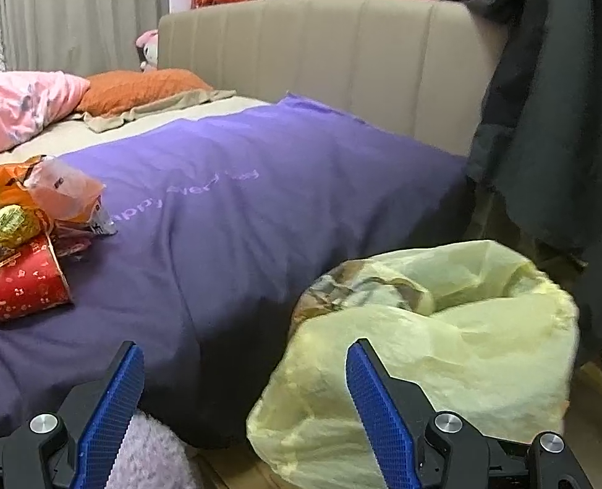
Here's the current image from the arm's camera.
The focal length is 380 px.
**What's the distance between the yellow trash bag at pixel (460, 349) and pixel (537, 371) (cm)? Reply in plain English.**
The 3D distance between the yellow trash bag at pixel (460, 349) and pixel (537, 371) comes to 5.3 cm.

**Please determine how far apart pixel (306, 268) and pixel (502, 403) are. Measure in cm. Reply in plain English.**
The segment joining pixel (306, 268) and pixel (502, 403) has a length of 24.6 cm.

**Does pixel (497, 452) lie beyond 4.2 cm of the camera? Answer yes or no.**
Yes

**What's the depth of the yellow trash bag at pixel (460, 349) in this frame (cm)? Reply in plain English.**
By my estimate, the yellow trash bag at pixel (460, 349) is 19.3 cm from the camera.

**Work out how much farther pixel (306, 268) lies from the camera than pixel (502, 403) does. Measure in cm. Reply in plain English.**
Measured from the camera, pixel (306, 268) sits behind pixel (502, 403) by 21.7 cm.

